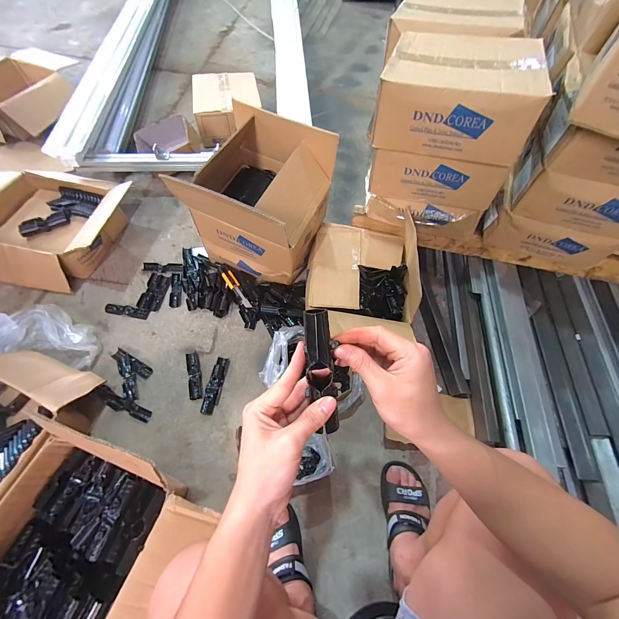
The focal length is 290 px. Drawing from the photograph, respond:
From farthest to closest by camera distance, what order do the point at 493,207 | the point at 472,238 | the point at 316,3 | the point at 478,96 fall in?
the point at 316,3, the point at 472,238, the point at 493,207, the point at 478,96

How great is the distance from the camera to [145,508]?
56.7 centimetres

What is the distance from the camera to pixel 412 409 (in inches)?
10.84

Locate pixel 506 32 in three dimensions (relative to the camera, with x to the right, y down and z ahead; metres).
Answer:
(0.451, -0.633, 0.668)

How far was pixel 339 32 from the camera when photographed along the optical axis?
1877 millimetres

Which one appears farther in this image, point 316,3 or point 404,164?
point 316,3

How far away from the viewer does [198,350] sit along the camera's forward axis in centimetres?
85.5

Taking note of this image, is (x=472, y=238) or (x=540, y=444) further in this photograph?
(x=472, y=238)

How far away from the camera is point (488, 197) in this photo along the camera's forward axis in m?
0.731

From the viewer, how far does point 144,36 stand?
150.0 centimetres

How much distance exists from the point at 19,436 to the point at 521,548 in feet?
3.134

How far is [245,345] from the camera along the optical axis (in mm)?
867

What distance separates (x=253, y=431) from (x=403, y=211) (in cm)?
73.3

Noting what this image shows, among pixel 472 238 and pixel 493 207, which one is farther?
pixel 472 238

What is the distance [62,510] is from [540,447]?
1068 mm

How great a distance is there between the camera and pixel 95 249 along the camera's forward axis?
935mm

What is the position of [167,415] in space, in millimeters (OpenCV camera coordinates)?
(-371, 279, 766)

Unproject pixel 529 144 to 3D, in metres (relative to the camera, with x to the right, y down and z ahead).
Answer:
(0.569, -0.427, 0.756)

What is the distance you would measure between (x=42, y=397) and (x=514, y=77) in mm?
1198

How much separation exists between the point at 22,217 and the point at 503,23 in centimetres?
146.3

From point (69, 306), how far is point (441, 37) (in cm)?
124.4

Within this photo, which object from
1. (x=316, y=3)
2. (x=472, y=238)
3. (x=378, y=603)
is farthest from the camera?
(x=316, y=3)

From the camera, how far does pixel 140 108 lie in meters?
1.380
